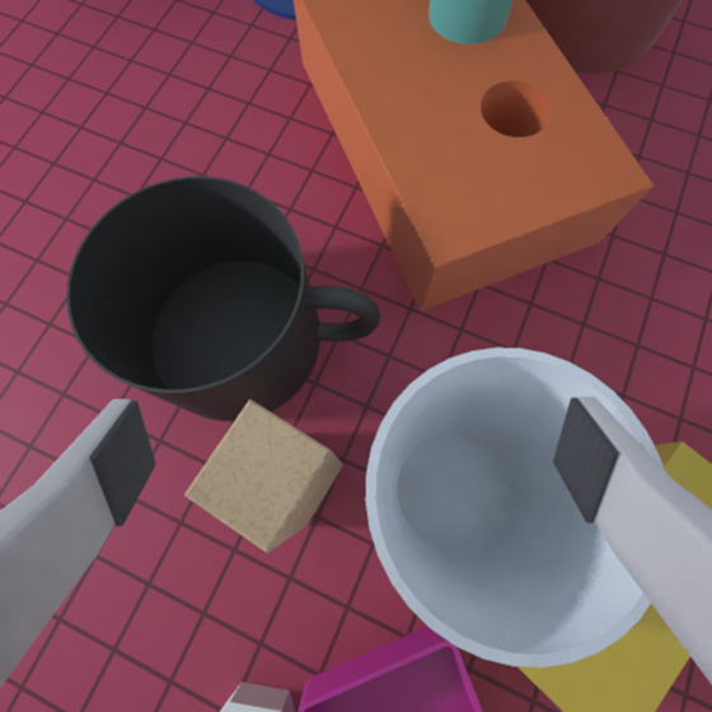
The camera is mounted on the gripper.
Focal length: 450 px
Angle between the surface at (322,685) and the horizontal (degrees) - 90°
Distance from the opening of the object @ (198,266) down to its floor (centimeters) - 7.4 cm
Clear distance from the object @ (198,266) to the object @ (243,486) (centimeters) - 1.6 cm
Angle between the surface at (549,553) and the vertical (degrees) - 8°
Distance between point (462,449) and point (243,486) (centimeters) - 13.0 cm
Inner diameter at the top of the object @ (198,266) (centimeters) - 9.3 cm
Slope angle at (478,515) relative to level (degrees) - 0°
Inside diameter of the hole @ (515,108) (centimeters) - 3.6 cm
